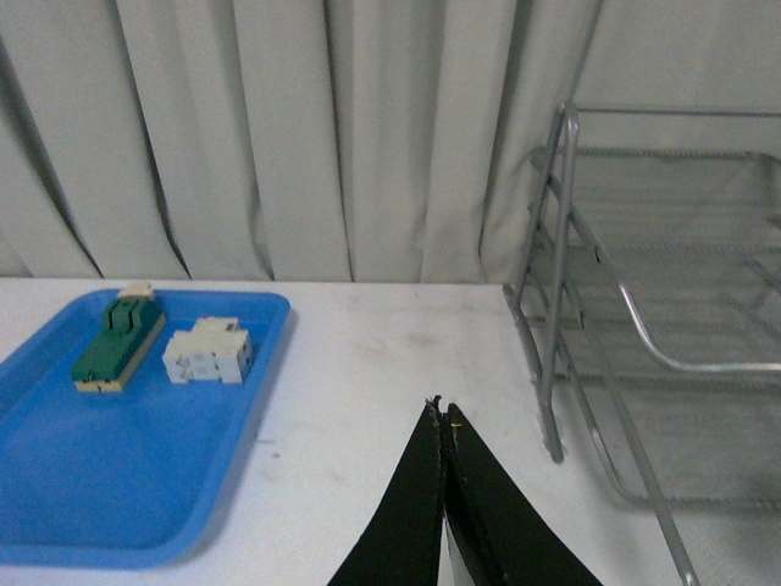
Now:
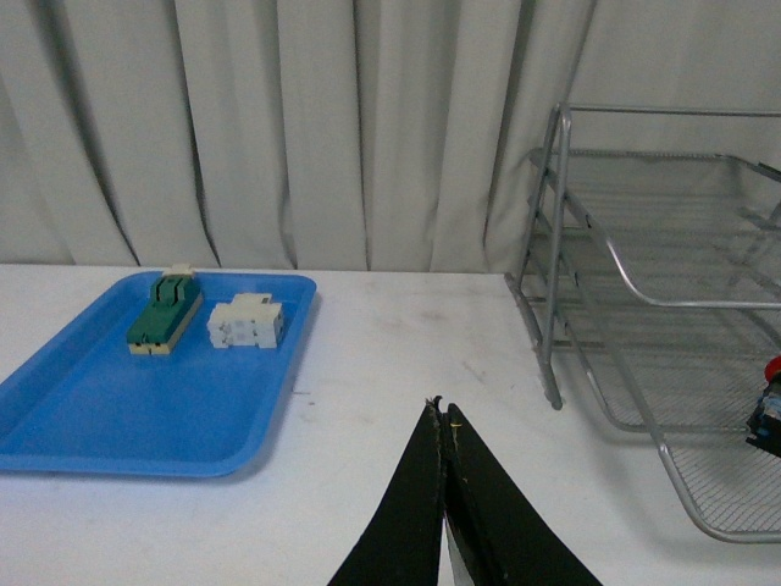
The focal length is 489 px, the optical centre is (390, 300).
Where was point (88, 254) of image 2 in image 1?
[44, 266]
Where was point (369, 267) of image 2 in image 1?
[352, 278]
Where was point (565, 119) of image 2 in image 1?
[571, 122]
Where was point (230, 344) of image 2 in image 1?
[189, 379]
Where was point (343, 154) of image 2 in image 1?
[317, 157]
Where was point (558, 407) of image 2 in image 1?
[558, 459]
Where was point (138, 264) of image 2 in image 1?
[101, 276]
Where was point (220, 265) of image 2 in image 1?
[189, 276]
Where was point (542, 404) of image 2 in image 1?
[540, 456]
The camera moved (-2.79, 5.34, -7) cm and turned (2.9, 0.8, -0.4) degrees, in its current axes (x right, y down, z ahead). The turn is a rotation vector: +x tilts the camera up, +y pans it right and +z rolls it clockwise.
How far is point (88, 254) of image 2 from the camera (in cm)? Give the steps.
Same point in image 1: (44, 266)
Lens distortion: small
Corrected for the turn = (44, 266) rotated by (-2.9, -0.8, 0.4) degrees = (35, 288)
Disparity in x = 35 - 88 = -53 px
Pixels from centre = 35 - 390 = -355 px
Depth = (focal length * move right - pixels from centre * move ahead) / disparity = (489 * (-2.79) - (-355) * (-7)) / (-53) = (-1364.31 - 2485) / (-53) = -3849.31 / (-53) = 72.6 cm
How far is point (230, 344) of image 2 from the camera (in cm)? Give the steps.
Same point in image 1: (189, 379)
Lens distortion: small
Corrected for the turn = (189, 379) rotated by (-2.9, -0.8, 0.4) degrees = (178, 404)
Disparity in y = 404 - 344 = 60 px
Pixels from centre = 404 - 300 = 104 px
Depth = (focal length * move down - pixels from centre * move ahead) / disparity = (489 * 5.34 - 104 * (-7)) / 60 = (2611.26 - (-728)) / 60 = 3339.26 / 60 = 55.7 cm
